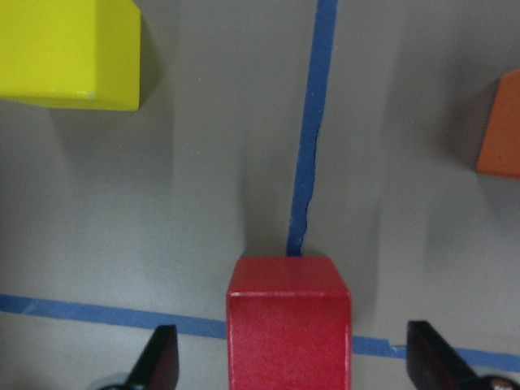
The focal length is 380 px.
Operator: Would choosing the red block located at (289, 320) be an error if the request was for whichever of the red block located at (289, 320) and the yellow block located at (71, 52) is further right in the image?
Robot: No
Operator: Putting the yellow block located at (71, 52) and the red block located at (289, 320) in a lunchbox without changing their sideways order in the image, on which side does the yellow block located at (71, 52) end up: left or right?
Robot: Left
